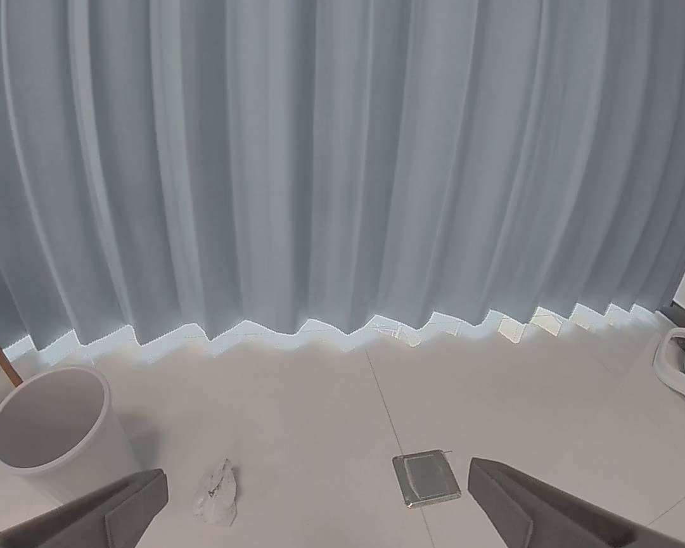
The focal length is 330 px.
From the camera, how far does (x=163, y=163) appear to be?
27.61 inches

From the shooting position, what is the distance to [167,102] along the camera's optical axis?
61.9 cm

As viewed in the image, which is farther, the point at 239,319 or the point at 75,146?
the point at 239,319

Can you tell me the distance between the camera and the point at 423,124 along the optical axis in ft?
2.368

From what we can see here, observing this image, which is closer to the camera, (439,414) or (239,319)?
(439,414)

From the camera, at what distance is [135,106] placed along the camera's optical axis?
2.028ft

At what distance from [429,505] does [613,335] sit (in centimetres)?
108.1

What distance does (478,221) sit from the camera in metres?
0.841

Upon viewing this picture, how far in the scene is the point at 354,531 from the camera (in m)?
0.467

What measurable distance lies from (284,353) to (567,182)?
2.967 ft

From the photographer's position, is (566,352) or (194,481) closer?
(194,481)

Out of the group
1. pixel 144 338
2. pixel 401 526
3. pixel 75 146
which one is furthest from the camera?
pixel 144 338

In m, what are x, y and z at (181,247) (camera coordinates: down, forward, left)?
(-0.075, 0.787, 0.410)

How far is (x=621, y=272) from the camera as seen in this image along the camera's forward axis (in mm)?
952

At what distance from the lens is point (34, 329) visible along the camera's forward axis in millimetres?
729

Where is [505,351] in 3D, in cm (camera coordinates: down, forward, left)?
(23.2, 94.8, -51.3)

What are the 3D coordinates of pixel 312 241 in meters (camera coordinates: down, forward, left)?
(-0.083, 0.842, 0.076)

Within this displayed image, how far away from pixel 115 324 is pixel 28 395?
471 millimetres

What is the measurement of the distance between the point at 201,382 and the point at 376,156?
69.2cm

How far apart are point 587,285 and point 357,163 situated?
91.1cm

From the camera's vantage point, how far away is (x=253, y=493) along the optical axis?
51.5 cm

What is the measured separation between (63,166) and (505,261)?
46.62 inches

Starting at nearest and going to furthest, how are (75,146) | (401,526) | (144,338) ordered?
(401,526)
(75,146)
(144,338)
